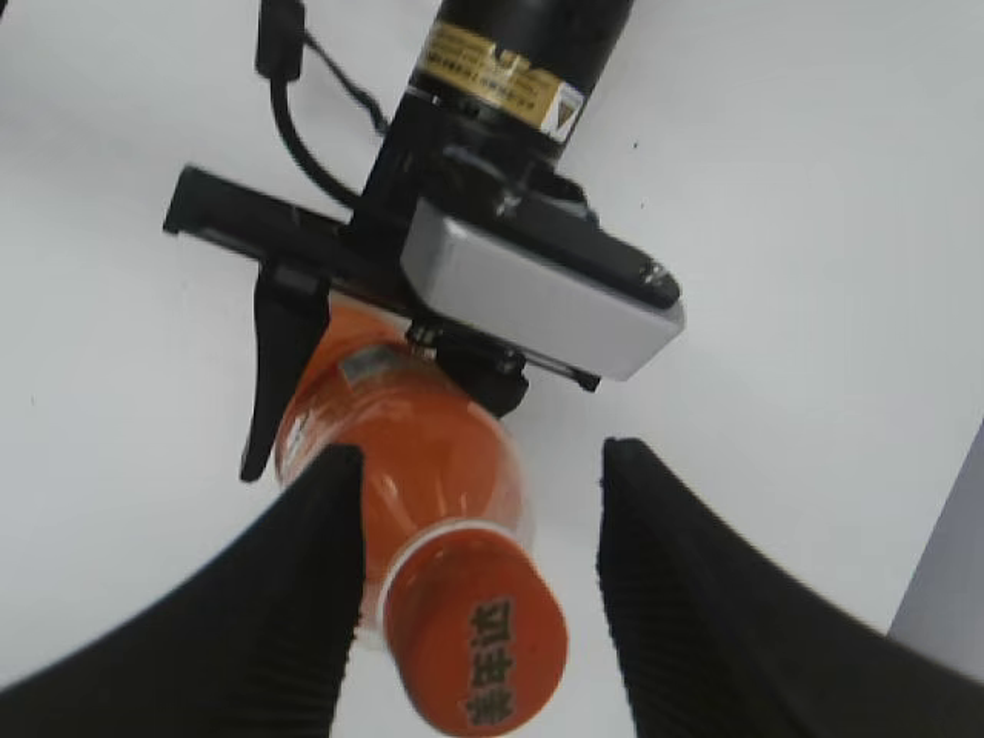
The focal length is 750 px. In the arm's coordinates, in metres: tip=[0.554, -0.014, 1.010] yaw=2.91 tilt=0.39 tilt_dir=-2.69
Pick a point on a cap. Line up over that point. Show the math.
Cap: at (475, 629)
Where the gripper would land: (349, 343)
Offset right in the picture ≈ -0.006 m, ignoring height (the point only appears right of the landing spot because of the viewpoint)
Offset up in the picture ≈ -0.016 m
Picture right, in the arm's axes = (cos(yaw), sin(yaw)) = (cos(2.91), sin(2.91)) = (-0.973, 0.230)
Picture up, in the arm's axes = (-sin(yaw), cos(yaw)) = (-0.230, -0.973)
Move = offset right × picture right + offset up × picture up = -0.006 × (-0.973, 0.230) + (-0.016) × (-0.230, -0.973) = (0.010, 0.014) m
Target = tip + move = (0.554, -0.014) + (0.010, 0.014) = (0.564, 0.000) m
Distance to move = √(0.010² + 0.014²) = 0.017 m
Lined up before the move (within 0.02 m)? 0.017 < 0.02, so yes
